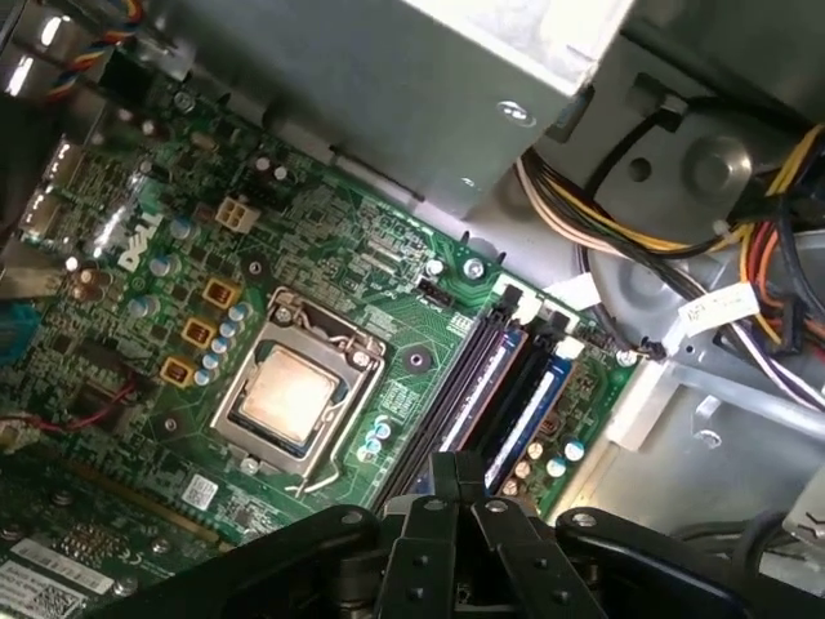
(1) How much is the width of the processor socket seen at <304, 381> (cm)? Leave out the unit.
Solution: 5.0
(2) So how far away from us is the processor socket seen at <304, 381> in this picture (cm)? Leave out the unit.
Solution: 20.4
